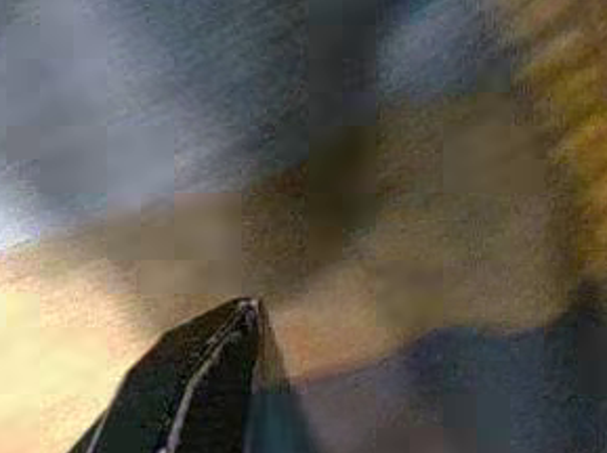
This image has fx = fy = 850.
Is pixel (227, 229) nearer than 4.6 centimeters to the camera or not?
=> No
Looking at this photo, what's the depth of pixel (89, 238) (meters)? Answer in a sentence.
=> From where the picture was taken, pixel (89, 238) is about 0.11 meters away.
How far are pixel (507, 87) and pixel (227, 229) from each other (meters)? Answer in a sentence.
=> distance from pixel (507, 87) to pixel (227, 229) is roughly 0.04 meters
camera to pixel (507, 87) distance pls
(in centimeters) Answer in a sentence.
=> Pixel (507, 87) appears at a camera distance of 9 centimeters.
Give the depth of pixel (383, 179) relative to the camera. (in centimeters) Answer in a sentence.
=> The distance between the lens and pixel (383, 179) is 10 centimeters.
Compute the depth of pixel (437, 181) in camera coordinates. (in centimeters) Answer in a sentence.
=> From the lens, pixel (437, 181) is about 10 centimeters away.
